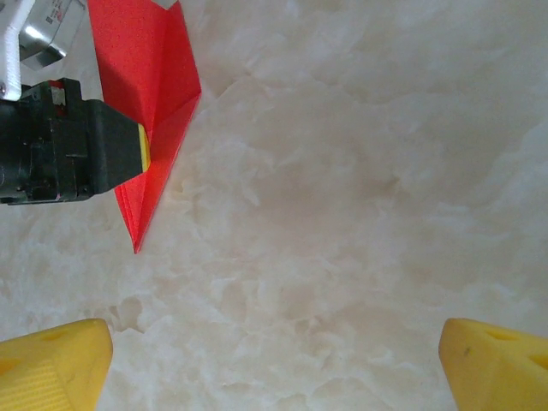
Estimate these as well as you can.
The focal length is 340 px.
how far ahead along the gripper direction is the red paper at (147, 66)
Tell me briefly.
It's 224 mm.
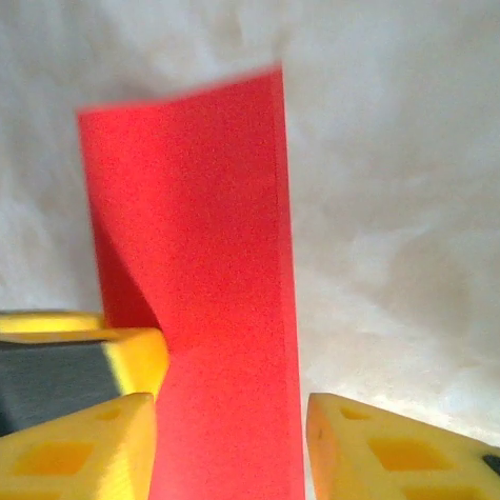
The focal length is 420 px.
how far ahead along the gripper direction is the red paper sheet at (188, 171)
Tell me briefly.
It's 83 mm.
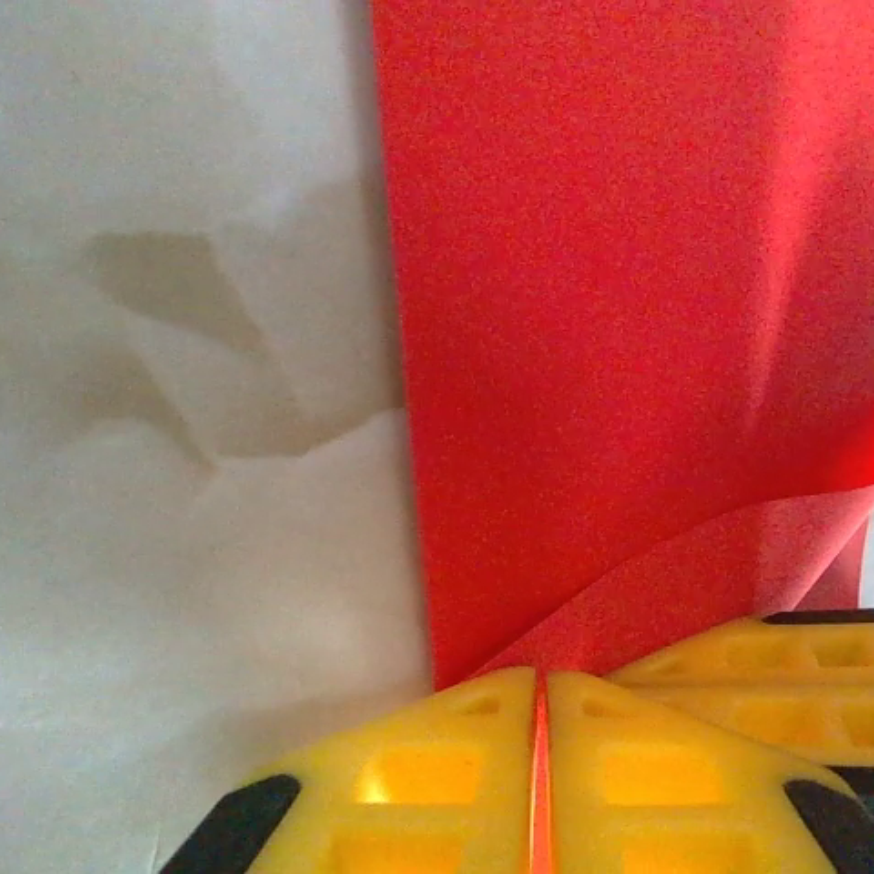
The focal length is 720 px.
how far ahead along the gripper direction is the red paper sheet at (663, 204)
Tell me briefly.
It's 18 mm.
